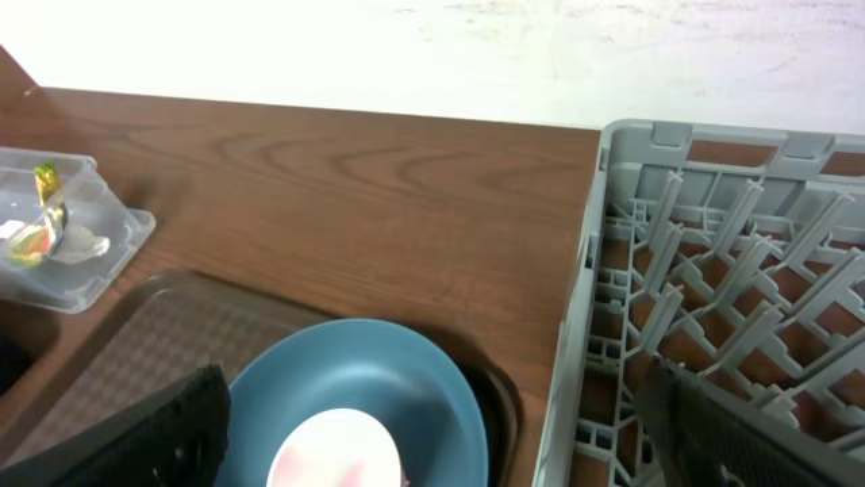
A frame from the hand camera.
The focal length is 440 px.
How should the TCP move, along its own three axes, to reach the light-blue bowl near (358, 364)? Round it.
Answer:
Measured from the fingertips in the gripper's frame, the light-blue bowl near (358, 364) lies 6 cm to the left, 17 cm down and 21 cm forward.
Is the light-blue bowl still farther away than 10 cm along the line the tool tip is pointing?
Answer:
yes
